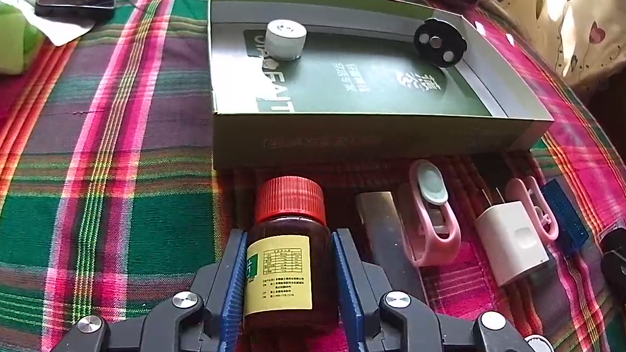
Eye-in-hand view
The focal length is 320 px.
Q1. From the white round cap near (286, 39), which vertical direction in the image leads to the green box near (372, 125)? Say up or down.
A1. Down.

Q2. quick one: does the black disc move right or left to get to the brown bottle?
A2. Left.

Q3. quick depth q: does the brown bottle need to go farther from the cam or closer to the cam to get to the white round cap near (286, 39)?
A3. Farther.

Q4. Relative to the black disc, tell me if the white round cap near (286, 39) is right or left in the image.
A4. Left.

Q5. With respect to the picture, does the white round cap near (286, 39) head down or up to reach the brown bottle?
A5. Down.

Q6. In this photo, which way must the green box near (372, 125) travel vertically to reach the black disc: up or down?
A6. Up.

